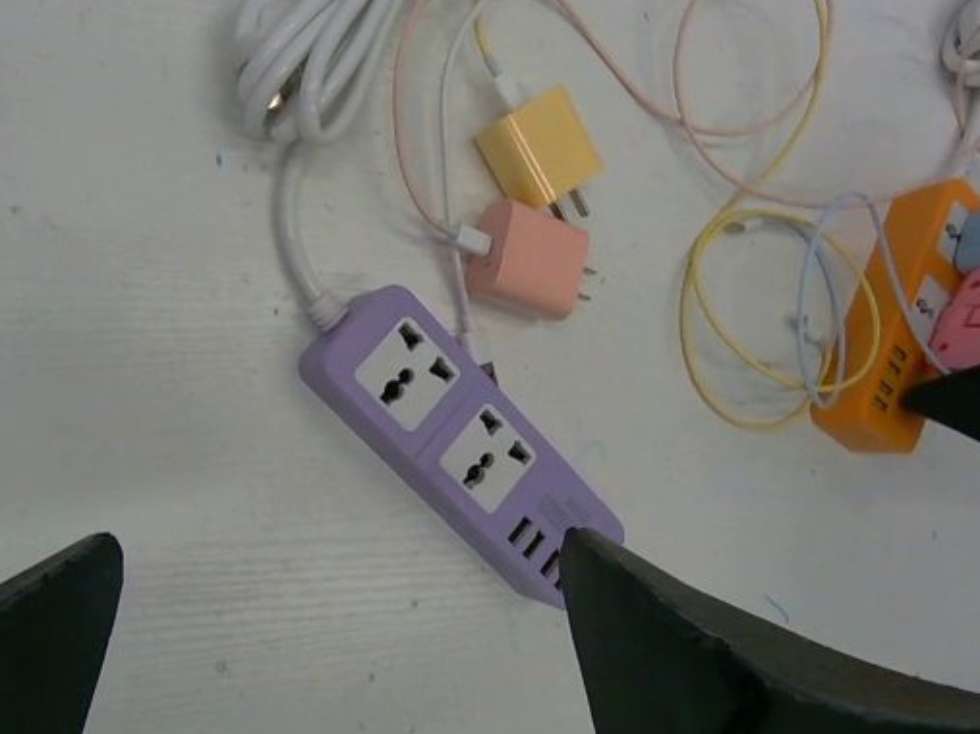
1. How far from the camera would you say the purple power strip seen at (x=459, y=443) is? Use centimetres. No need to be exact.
Somewhere near 30 cm.
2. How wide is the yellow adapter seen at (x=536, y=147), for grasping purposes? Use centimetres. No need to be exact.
I'd put it at 4 cm.
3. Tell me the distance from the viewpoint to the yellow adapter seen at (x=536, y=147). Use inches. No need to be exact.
About 13 in.
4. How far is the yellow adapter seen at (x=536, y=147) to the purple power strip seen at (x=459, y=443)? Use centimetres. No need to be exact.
Around 13 cm.
